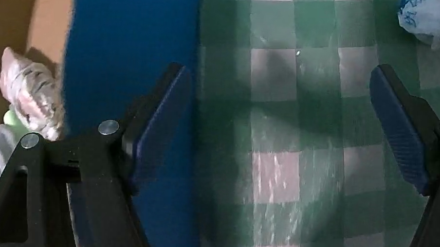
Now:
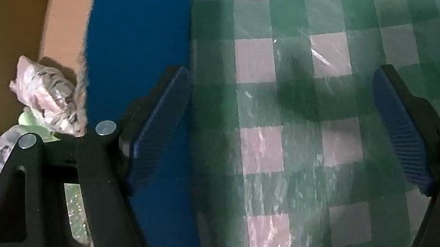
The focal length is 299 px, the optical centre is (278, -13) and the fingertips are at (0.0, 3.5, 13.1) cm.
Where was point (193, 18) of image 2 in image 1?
[202, 16]
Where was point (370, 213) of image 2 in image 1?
[384, 245]
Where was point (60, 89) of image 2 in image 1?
[46, 93]
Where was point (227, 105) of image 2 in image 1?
[236, 109]
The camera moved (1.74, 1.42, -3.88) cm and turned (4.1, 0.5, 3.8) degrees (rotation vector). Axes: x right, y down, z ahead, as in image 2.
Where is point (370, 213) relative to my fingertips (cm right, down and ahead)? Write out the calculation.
Same point in image 1: (384, 245)
Lens distortion: too large to triangulate
Depth by eye ≈ 16.7 cm
Right of the camera ≈ 6.8 cm
Down from the camera ≈ 16.7 cm
Offset = (right, down, depth) − fingertips = (6.8, 16.7, 16.7) − (0.0, 3.5, 13.1) = (6.8, 13.2, 3.6) cm
Is that point where the fingertips would close? no
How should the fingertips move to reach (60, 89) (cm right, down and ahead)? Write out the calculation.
Same point in image 1: (46, 93)
Lens distortion: too large to triangulate
Depth by eye ≈ 19.4 cm
Right of the camera ≈ -18.5 cm
Down from the camera ≈ 8.7 cm
Offset = (right, down, depth) − fingertips = (-18.5, 8.7, 19.4) − (0.0, 3.5, 13.1) = (-18.5, 5.2, 6.3) cm
Is that point where the fingertips would close? no
